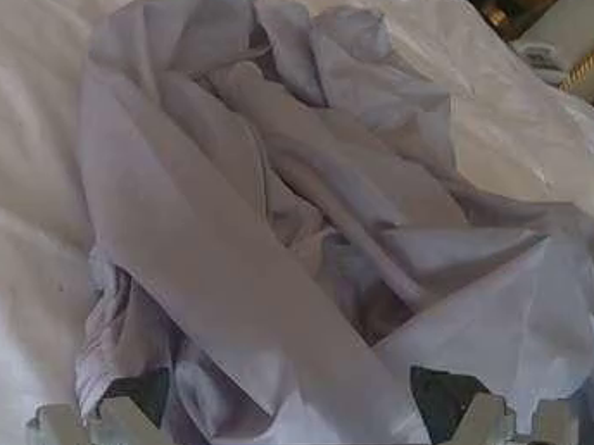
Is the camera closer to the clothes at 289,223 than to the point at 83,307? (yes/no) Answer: No.
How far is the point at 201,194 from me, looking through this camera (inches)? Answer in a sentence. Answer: From the viewpoint of this photo, the point at 201,194 is 10.6 in away.
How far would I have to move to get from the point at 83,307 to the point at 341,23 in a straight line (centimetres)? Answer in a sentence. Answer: The distance separating the point at 83,307 and the point at 341,23 is roughly 49.3 cm.
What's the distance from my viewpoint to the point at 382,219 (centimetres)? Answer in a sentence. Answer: The distance from the camera to the point at 382,219 is 35.7 cm.
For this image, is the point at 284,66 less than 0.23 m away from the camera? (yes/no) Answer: No.
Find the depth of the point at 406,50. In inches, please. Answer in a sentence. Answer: Measured from the camera, the point at 406,50 is 43.7 in away.
